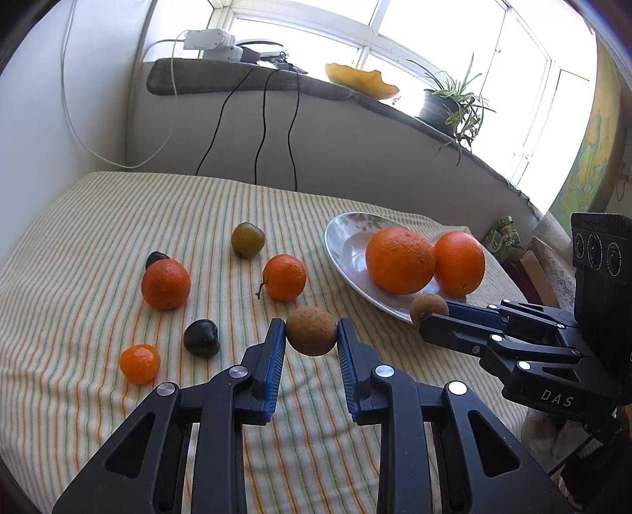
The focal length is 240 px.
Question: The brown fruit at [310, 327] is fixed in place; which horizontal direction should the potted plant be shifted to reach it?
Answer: Left

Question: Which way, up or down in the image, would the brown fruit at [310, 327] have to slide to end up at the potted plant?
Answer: Up

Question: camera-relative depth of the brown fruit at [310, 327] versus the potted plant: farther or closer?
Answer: Closer

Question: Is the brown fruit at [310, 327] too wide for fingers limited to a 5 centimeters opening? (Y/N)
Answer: N

